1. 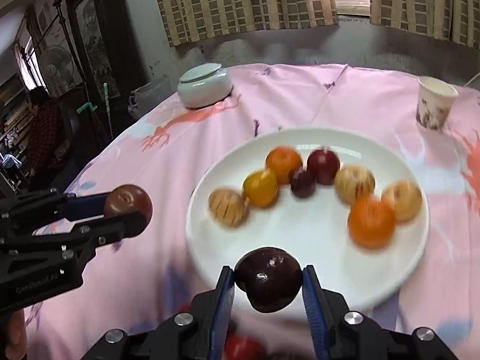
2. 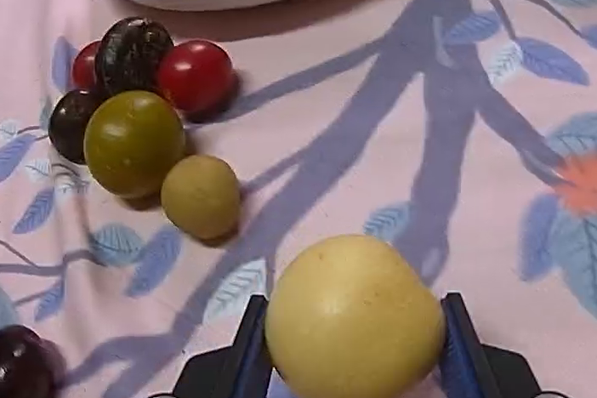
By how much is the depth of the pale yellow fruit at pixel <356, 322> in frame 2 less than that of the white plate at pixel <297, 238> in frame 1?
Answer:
147mm
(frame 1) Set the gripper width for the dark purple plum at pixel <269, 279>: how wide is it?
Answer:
29mm
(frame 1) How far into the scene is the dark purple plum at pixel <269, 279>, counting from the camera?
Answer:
107mm
